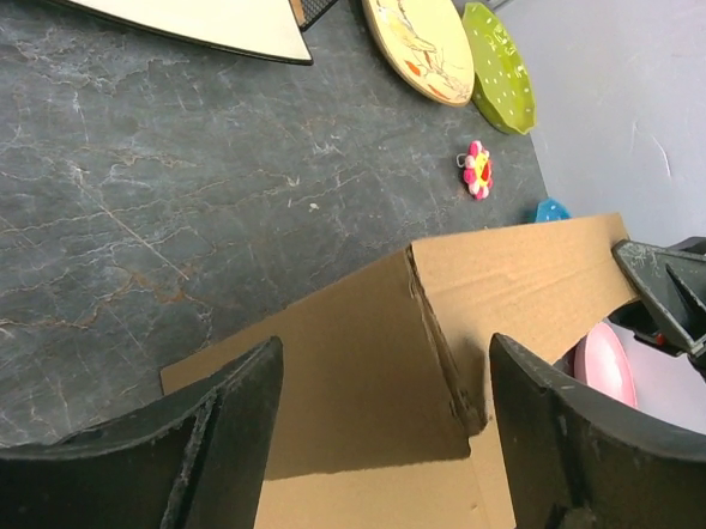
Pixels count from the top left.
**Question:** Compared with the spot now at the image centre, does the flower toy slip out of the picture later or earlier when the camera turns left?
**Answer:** earlier

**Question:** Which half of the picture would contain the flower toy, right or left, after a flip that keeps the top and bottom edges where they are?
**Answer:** left

